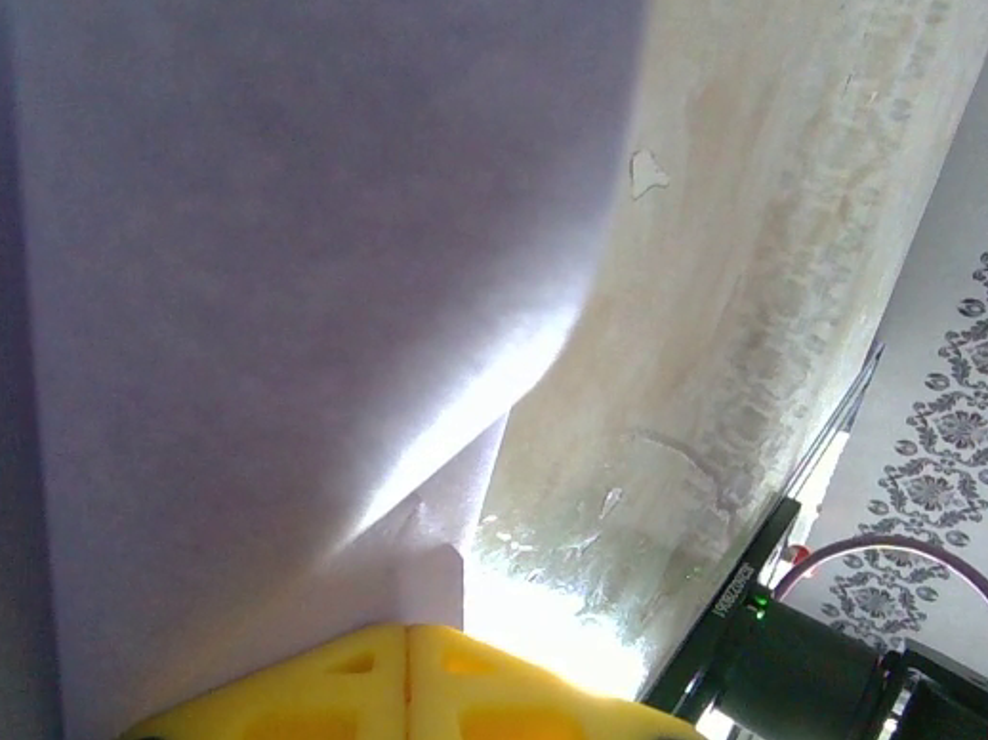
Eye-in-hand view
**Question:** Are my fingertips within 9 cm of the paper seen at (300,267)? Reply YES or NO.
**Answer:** YES

